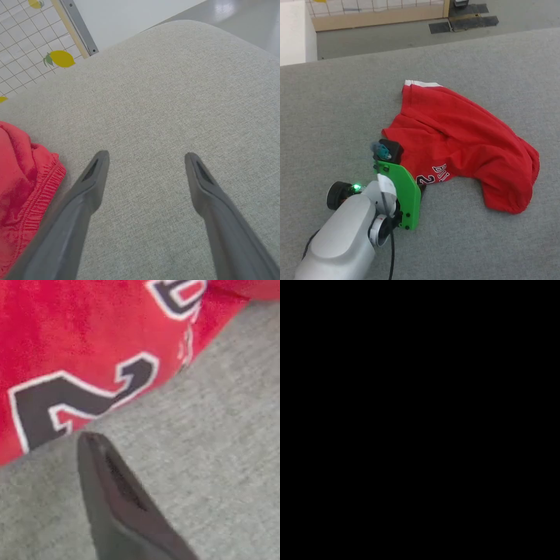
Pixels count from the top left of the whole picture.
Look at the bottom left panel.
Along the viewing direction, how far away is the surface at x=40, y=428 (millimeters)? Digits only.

114

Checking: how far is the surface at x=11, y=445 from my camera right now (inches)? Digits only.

4.4

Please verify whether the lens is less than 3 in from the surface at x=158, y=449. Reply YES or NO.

NO

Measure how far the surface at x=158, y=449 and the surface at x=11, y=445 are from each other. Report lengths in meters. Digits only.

0.045

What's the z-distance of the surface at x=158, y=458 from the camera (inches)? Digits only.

5.5

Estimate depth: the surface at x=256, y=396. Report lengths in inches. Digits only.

6.2

